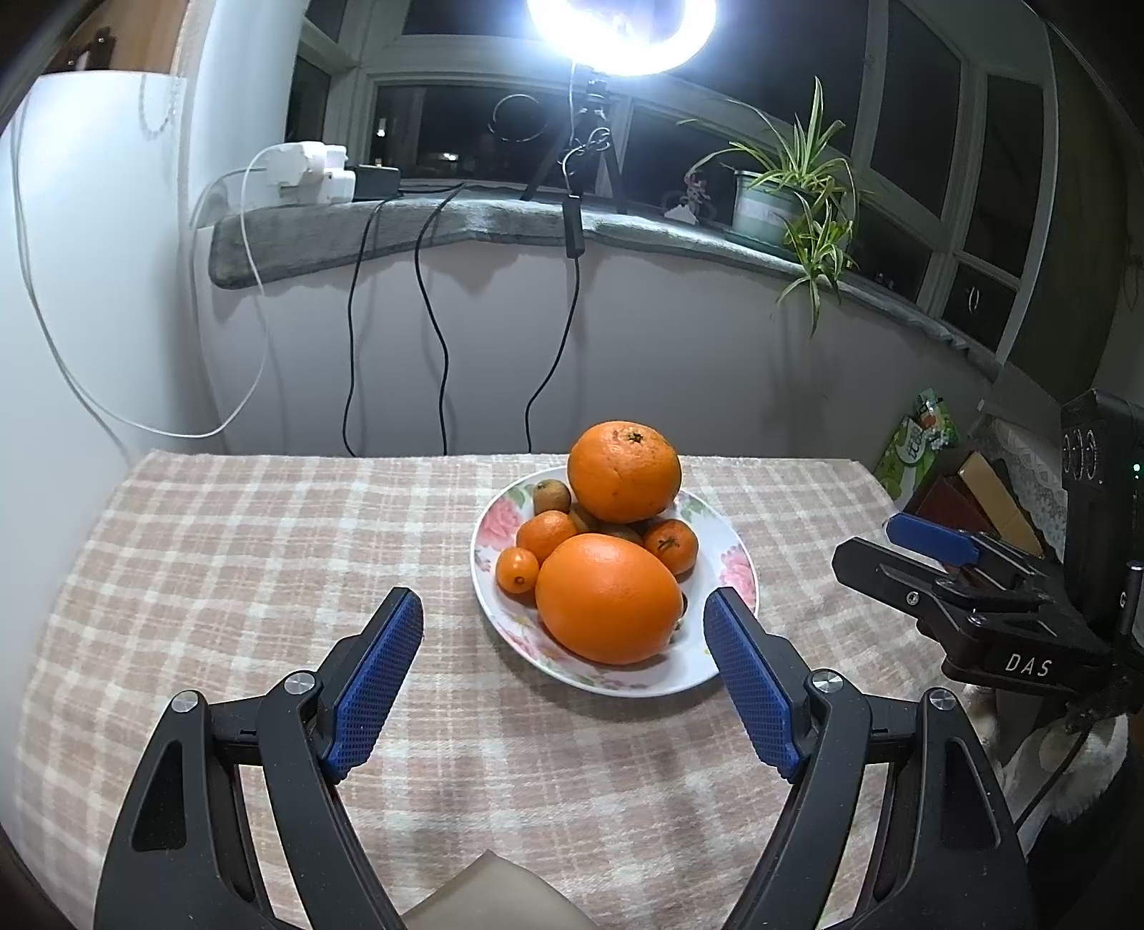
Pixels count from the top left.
> Suppose a toss meant for the potted plant located at <792, 204> hit the big orange located at <609, 601> instead. Did it go wide to the right or left of the target, as seen by the camera?
Left.
> In a mirrored copy of the camera image, which side of the big orange located at <609, 601> would the green packet located at <923, 434> appear on: left or right?
Left.
> To put the green packet located at <923, 434> at the image centre by sliding the object itself, should it move right or left?
Left.
